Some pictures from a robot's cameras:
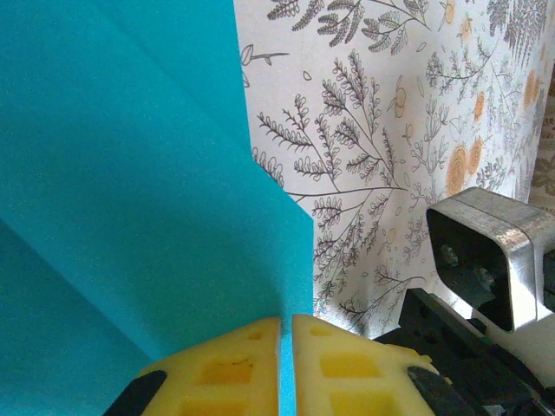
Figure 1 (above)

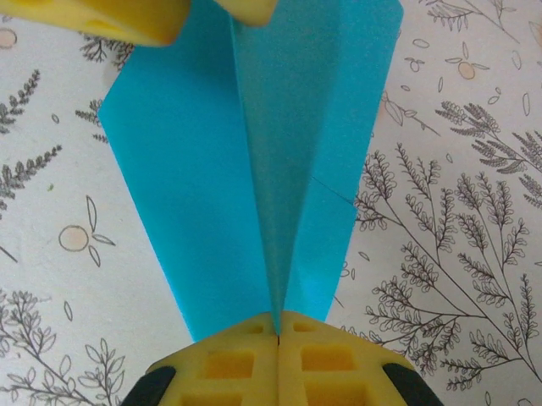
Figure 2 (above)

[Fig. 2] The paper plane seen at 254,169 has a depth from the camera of 0.114 m.
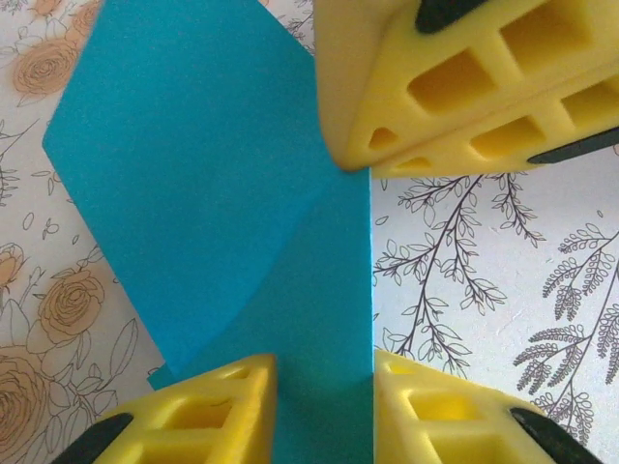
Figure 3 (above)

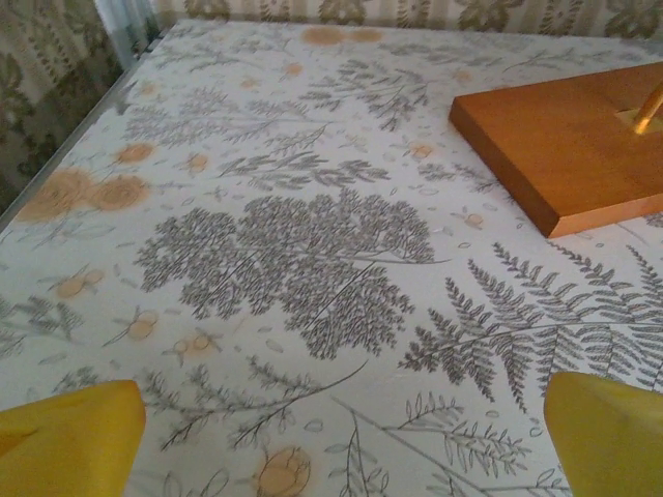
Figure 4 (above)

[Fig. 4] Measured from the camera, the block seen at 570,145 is 0.243 m away.
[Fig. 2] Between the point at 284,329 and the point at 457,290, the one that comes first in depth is the point at 284,329.
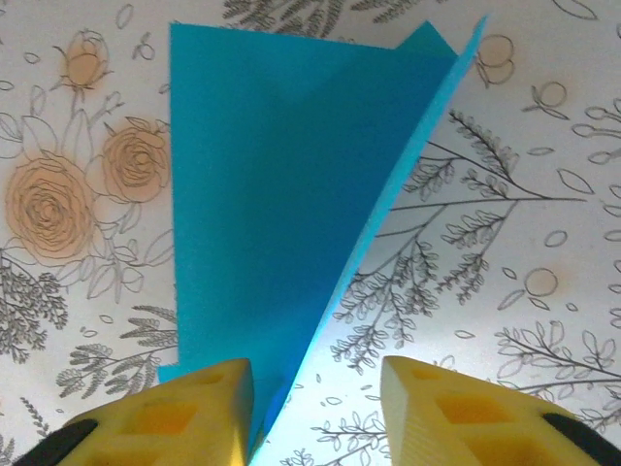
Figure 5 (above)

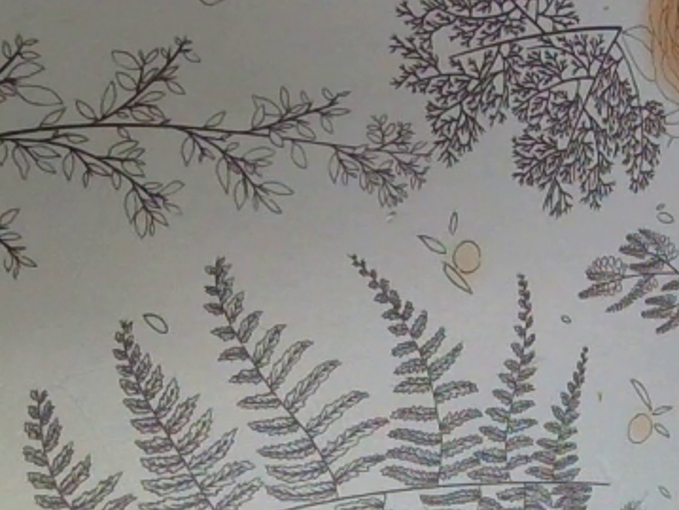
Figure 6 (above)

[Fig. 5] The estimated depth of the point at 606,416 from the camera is 0.117 m.
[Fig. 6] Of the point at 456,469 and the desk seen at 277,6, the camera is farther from the point at 456,469.
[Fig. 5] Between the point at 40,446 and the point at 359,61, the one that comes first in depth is the point at 40,446.
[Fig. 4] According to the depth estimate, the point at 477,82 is 0.325 m from the camera.
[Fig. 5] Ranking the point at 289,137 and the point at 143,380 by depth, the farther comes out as the point at 143,380.
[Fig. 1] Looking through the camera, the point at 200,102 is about 0.081 m away.
